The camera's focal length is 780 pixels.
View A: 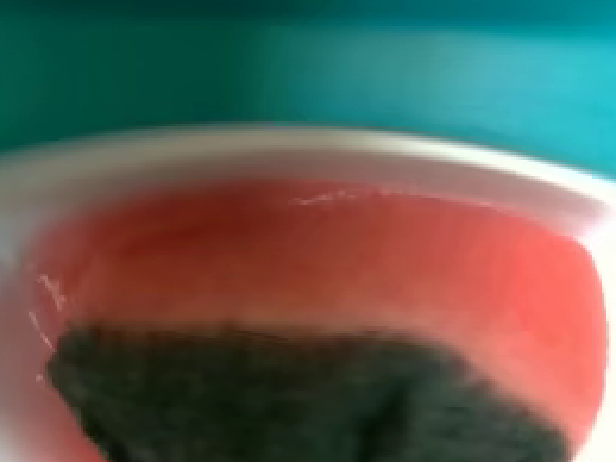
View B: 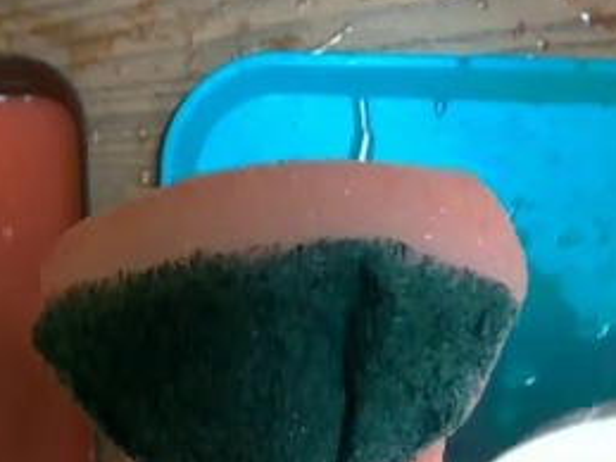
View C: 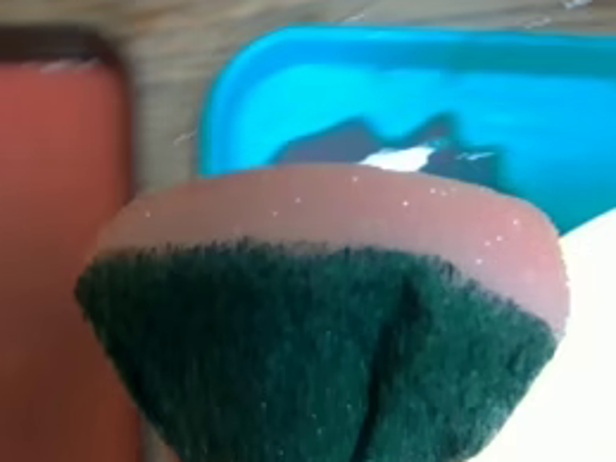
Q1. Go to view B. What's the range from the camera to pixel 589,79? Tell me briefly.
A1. Close to 34.2 centimeters.

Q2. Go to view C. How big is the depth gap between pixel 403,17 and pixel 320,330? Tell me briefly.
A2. 30.6 centimeters farther.

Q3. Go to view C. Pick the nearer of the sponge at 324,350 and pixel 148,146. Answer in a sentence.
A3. That would be the sponge at 324,350.

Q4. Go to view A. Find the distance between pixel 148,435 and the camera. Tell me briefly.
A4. Estimated at 9.2 centimeters.

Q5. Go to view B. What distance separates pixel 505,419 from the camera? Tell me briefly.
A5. 34.6 centimeters from the camera.

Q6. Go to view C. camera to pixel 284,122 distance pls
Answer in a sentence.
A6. The depth is 37.4 centimeters.

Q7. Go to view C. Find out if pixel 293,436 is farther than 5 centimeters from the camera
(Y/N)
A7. Y

